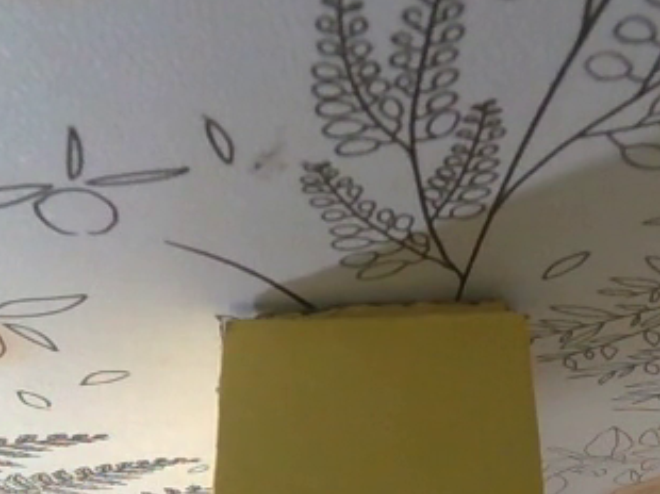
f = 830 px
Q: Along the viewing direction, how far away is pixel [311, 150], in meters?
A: 0.062 m
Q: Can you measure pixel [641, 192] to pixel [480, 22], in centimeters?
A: 2.5 cm
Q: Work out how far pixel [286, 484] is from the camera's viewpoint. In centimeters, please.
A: 7.5 cm
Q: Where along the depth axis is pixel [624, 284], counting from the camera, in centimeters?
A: 8.3 cm
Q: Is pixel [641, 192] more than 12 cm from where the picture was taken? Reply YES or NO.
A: NO
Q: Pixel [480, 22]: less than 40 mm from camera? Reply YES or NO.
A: NO
